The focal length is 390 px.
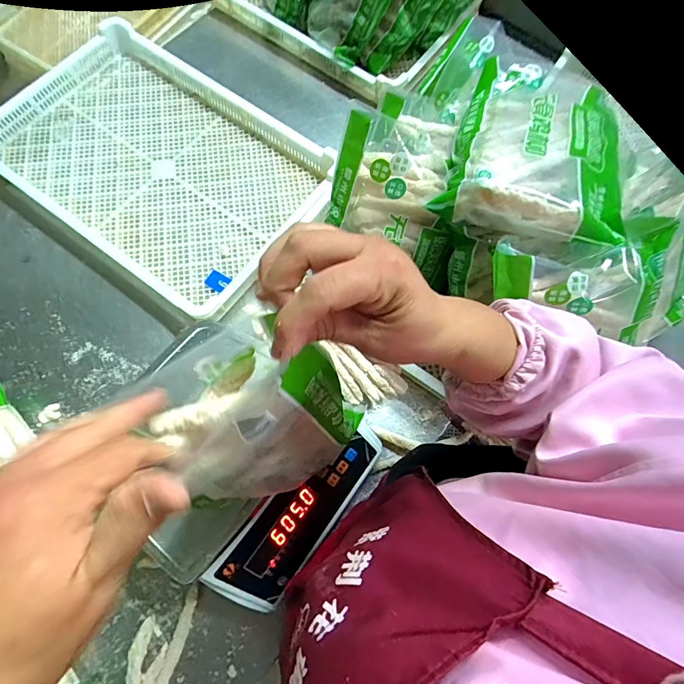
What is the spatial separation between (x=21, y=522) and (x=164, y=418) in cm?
11.2

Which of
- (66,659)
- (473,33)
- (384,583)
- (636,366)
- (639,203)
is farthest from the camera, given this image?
(473,33)

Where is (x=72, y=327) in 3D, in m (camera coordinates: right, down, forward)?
(-0.458, -0.025, 0.668)

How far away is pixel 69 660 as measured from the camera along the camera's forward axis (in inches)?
6.48

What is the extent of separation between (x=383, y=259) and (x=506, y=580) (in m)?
0.20

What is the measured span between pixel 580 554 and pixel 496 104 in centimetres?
53.0

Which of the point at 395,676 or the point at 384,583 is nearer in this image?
the point at 395,676

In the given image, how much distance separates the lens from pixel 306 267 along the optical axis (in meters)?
0.23

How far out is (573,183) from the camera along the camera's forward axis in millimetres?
434

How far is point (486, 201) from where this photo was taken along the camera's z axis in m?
0.45

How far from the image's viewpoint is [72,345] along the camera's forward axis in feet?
2.15

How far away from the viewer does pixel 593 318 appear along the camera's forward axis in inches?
17.38

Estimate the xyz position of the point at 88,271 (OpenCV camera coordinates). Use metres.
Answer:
(-0.451, -0.126, 0.701)

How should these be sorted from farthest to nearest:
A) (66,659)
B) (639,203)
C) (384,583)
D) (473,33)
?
1. (473,33)
2. (639,203)
3. (384,583)
4. (66,659)

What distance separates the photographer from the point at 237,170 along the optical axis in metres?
0.77

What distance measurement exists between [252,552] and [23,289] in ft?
1.98

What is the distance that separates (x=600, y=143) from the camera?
474 mm

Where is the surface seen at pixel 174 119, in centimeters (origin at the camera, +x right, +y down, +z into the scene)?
(-34.3, -45.7, 80.7)

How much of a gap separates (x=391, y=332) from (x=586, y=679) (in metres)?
0.19

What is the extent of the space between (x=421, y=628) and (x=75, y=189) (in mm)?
878

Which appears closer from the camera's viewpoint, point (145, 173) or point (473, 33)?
point (473, 33)

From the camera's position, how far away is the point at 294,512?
1.746 feet
